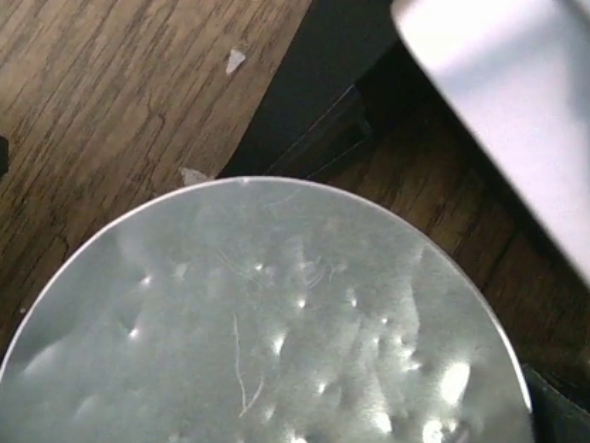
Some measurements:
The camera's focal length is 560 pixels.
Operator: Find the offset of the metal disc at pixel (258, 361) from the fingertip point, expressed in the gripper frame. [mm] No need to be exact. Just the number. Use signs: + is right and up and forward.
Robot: (0, 13, -4)
